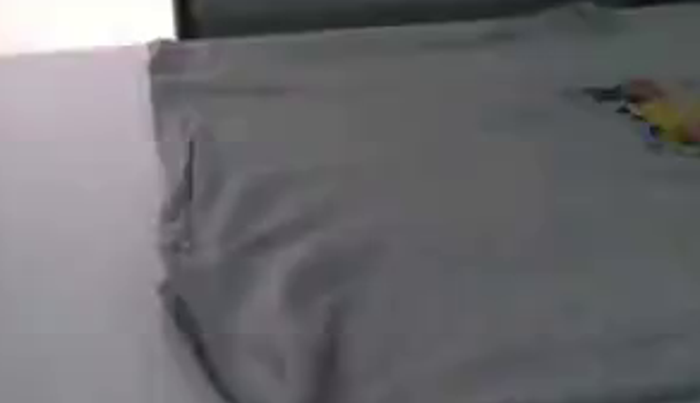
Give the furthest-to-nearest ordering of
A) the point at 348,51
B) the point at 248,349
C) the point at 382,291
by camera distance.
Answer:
the point at 348,51 > the point at 382,291 > the point at 248,349

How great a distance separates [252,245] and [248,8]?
906 millimetres

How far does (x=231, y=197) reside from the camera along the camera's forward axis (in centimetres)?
38.3

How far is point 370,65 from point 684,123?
8.42 inches

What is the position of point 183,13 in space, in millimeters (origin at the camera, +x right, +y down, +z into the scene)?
(-233, -260, 1090)

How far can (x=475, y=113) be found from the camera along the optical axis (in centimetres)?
49.6

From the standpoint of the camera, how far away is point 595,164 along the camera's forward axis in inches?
16.73

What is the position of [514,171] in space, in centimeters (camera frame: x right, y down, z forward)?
(8.1, -1.4, 41.5)

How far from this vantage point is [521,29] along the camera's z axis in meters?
0.681

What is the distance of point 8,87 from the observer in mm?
551

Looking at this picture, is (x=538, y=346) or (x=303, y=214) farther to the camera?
(x=303, y=214)

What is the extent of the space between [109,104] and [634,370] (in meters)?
0.374

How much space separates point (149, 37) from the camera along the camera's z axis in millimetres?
1746

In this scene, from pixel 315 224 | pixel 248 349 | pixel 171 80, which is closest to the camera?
pixel 248 349

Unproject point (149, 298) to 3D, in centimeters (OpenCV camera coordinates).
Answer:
(-7.9, 3.8, 30.1)

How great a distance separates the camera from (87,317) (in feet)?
0.943

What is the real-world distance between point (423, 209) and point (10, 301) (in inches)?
7.34

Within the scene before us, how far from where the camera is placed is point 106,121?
1.594 feet

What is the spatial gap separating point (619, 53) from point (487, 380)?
419 millimetres

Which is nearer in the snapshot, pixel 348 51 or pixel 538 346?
pixel 538 346

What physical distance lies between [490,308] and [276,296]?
79 millimetres

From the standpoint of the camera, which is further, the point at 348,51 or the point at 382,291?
the point at 348,51

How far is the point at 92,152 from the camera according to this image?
0.440 metres
